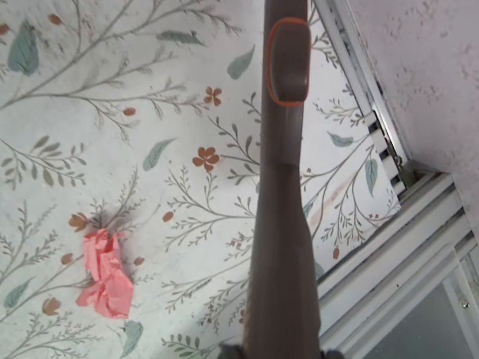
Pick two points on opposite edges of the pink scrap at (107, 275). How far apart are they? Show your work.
True span ≈ 5.4 cm
Edge pixels: (102, 315), (113, 234)
Span in pixels = √((113 − 102)² + (315 − 234)²) = 82 px
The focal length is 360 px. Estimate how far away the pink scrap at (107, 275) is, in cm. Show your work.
Depth = focal length × true span / span in pixels = 360 × 5.4 / 82 = 23.7 cm
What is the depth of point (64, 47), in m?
0.244
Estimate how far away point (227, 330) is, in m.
0.300
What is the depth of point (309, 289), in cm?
9.5
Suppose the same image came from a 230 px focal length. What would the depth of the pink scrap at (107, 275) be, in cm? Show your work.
Depth = focal length × true span / span in pixels = 230 × 5.4 / 82 = 15.1 cm
